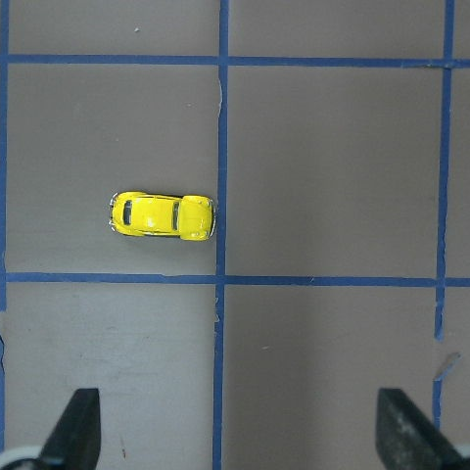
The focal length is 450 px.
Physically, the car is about 11.1 cm in length.
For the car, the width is 4.3 cm.
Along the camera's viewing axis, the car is 46.9 cm out.
